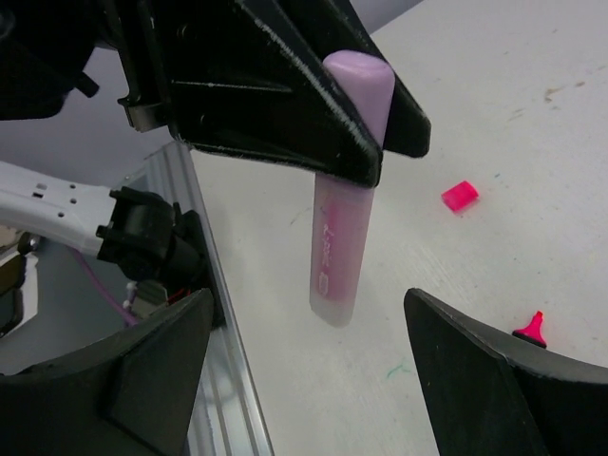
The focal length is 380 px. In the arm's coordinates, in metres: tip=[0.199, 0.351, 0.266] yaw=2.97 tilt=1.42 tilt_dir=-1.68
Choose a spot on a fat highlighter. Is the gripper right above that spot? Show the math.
Fat highlighter: pixel (344, 229)
Going straight down, the gripper lands at: (316, 286)
Offset right in the picture ~ 0.021 m
Offset up in the picture ~ 0.010 m
Picture right, in the arm's axes = (cos(yaw), sin(yaw)) = (cos(2.97), sin(2.97)) = (-0.985, 0.171)
Picture up, in the arm's axes = (-sin(yaw), cos(yaw)) = (-0.171, -0.985)
Move = offset right * picture right + offset up * picture up = 0.021 * (-0.985, 0.171) + 0.010 * (-0.171, -0.985) = (-0.022, -0.006) m
Goal = tip + move = (0.199, 0.351) + (-0.022, -0.006) = (0.177, 0.345) m
Length of the move = sqrt((-0.022)**2 + (-0.006)**2) = 0.023 m
Lined up (within 0.02 m)? 0.023 >= 0.02, so no
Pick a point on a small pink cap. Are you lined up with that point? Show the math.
Small pink cap: pixel (461, 197)
Going straight down, the gripper lands at: (316, 286)
Offset right in the picture ~ 0.080 m
Offset up in the picture ~ 0.182 m
Picture right, in the arm's axes = (cos(yaw), sin(yaw)) = (cos(2.97), sin(2.97)) = (-0.985, 0.171)
Picture up, in the arm's axes = (-sin(yaw), cos(yaw)) = (-0.171, -0.985)
Move = offset right * picture right + offset up * picture up = 0.080 * (-0.985, 0.171) + 0.182 * (-0.171, -0.985) = (-0.110, -0.166) m
Goal = tip + move = (0.199, 0.351) + (-0.110, -0.166) = (0.089, 0.185) m
Length of the move = sqrt((-0.110)**2 + (-0.166)**2) = 0.199 m
Lined up (within 0.02 m)? 0.199 >= 0.02, so no
